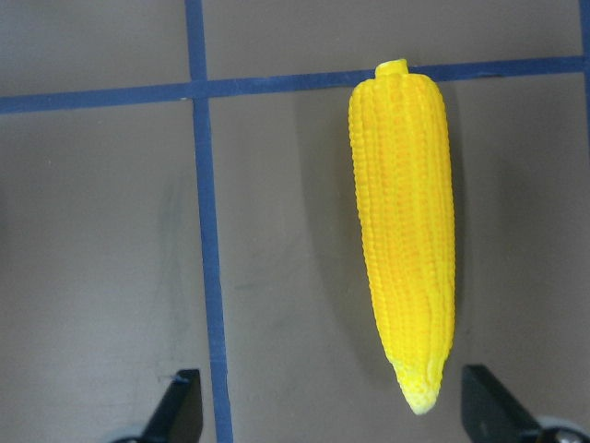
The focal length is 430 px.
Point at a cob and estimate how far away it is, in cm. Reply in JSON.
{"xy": [406, 240], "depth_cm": 21.7}
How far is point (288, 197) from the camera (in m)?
0.26
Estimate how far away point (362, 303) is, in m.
0.26
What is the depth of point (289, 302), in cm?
25.7
